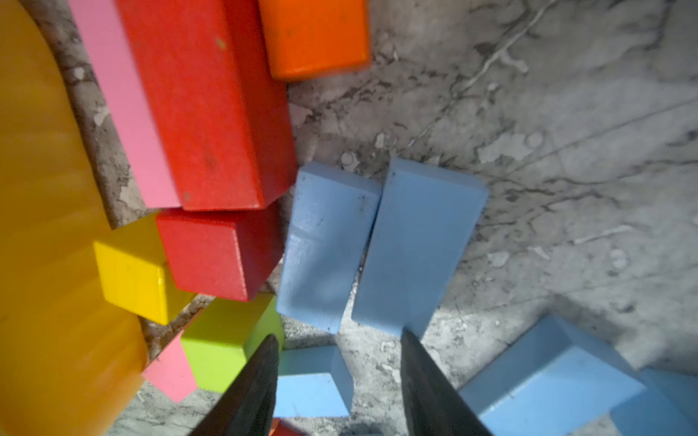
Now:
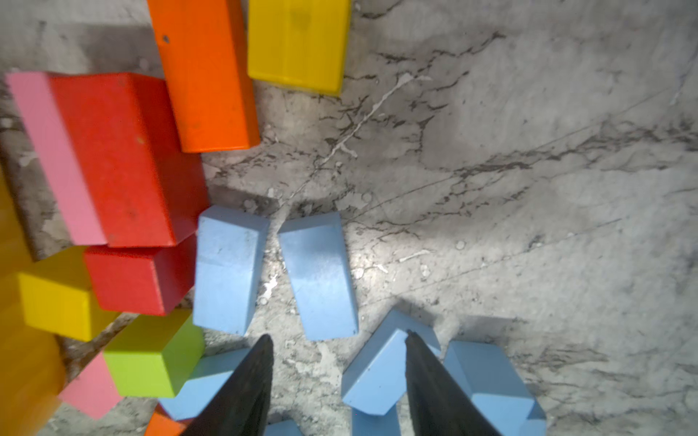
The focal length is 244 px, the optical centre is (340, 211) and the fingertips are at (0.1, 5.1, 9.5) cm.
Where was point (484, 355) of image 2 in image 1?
out of view
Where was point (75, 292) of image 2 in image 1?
[150, 266]
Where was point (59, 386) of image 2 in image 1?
[143, 363]
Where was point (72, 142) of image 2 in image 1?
[136, 61]
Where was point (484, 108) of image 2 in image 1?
out of view
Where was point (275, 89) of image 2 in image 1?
out of view
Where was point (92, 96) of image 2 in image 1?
out of view
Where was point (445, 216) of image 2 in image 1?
[680, 167]
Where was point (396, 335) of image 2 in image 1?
[568, 355]
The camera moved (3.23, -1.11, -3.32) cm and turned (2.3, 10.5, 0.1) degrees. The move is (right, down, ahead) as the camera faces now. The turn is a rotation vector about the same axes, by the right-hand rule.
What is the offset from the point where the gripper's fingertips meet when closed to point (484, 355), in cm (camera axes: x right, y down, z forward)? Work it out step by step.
Match in image 1: out of view, so can't triangulate
Depth by eye ≈ 13.7 cm
Right of the camera ≈ 8.2 cm
Down from the camera ≈ 7.6 cm
From the fingertips = (right, down, depth) − fingertips = (8.2, 7.6, 13.7) − (0.1, 5.1, 9.5) = (8.1, 2.5, 4.2) cm
Would the fingertips close on that exact spot? no
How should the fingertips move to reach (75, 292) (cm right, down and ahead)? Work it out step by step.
Match in image 1: (150, 266)
Lens distortion: small
With the camera's turn undone = (150, 266) rotated by (-2.3, -10.5, -0.1) degrees = (62, 288)
Parallax in x = 62 − 75 = -13 px
Pixels from centre = 62 − 340 = -278 px
Depth = (focal length × move right − pixels from centre × move ahead) / parallax = (244 × 3.23 − (-278) × (-3.32)) / (-13) = (788.12 − 922.96) / (-13) = -134.84 / (-13) = 10.4 cm
Right of the camera ≈ -11.3 cm
Down from the camera ≈ 3.2 cm
From the fingertips = (right, down, depth) − fingertips = (-11.3, 3.2, 10.4) − (0.1, 5.1, 9.5) = (-11.4, -1.9, 0.9) cm
Would the fingertips close on that exact spot? no
